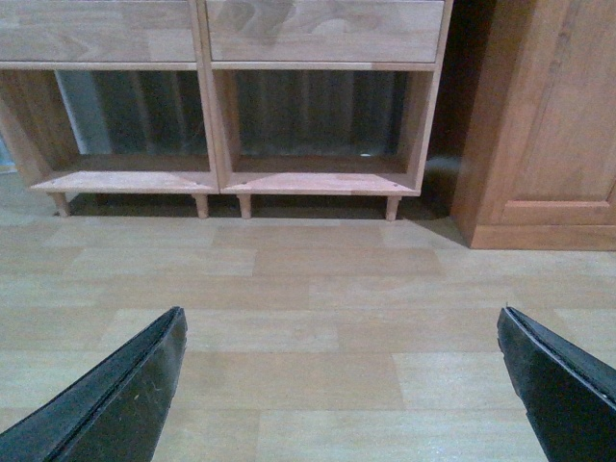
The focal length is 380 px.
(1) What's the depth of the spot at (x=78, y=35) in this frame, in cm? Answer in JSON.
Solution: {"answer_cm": 86.8}
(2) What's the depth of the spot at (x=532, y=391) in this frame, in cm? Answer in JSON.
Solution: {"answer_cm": 8.7}
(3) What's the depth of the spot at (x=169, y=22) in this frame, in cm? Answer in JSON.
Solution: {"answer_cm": 85.8}
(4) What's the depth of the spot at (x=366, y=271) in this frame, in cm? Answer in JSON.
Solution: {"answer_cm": 101.6}
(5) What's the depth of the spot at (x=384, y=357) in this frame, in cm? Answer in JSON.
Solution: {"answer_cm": 77.9}
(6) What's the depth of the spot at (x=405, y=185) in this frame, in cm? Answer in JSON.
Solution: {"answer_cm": 100.7}
